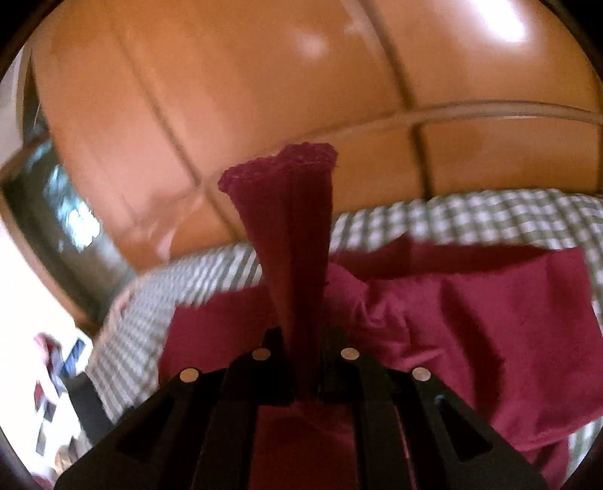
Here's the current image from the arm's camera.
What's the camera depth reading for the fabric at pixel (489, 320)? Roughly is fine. roughly 12 centimetres
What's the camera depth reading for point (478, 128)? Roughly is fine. roughly 19 centimetres
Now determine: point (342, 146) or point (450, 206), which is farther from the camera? point (342, 146)
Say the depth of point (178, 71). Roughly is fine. roughly 26 centimetres
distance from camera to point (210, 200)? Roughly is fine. roughly 44 centimetres
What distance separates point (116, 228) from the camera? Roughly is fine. roughly 68 centimetres
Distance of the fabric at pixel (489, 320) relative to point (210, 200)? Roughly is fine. roughly 48 centimetres
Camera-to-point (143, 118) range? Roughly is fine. roughly 34 centimetres
